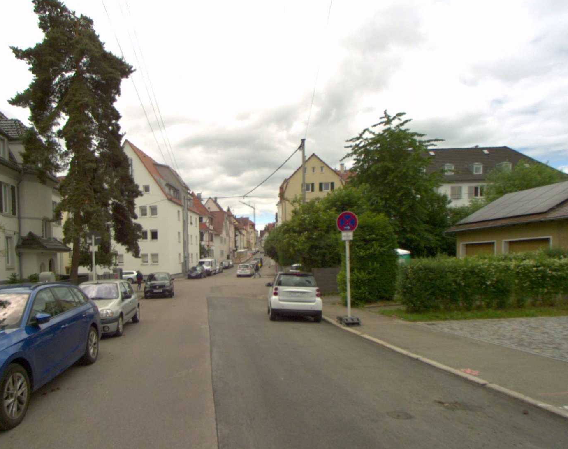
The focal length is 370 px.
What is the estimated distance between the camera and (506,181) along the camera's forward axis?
101 feet

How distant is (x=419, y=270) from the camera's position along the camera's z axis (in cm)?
1223

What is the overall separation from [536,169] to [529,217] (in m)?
14.2

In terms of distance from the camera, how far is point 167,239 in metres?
42.5

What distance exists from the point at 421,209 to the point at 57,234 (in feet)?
89.5

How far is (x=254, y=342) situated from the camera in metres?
8.02

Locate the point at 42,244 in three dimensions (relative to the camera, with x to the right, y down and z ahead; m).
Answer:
(-15.03, 1.06, 20.73)

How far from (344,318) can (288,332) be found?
7.02 feet

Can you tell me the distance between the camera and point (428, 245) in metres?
31.7

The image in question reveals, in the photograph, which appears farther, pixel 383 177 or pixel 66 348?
pixel 383 177

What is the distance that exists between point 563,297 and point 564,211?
5.91m

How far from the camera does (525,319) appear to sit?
1179 centimetres

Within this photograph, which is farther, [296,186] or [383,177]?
[296,186]

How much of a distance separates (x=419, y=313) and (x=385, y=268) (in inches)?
119

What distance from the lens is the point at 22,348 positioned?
3.56 metres

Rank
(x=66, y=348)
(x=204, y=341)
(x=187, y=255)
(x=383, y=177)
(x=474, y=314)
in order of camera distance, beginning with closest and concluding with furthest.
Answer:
(x=66, y=348)
(x=204, y=341)
(x=474, y=314)
(x=383, y=177)
(x=187, y=255)

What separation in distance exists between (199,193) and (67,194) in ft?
173

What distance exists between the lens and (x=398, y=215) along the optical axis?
28244mm

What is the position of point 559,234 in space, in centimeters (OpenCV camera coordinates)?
(1091, 59, 1828)

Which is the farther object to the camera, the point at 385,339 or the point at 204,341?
the point at 385,339

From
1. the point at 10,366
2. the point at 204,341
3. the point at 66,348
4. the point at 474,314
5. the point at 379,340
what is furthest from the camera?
the point at 474,314

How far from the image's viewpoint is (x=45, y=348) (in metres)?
4.00

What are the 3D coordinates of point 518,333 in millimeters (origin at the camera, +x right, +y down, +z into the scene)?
(5292, 2627, 9867)
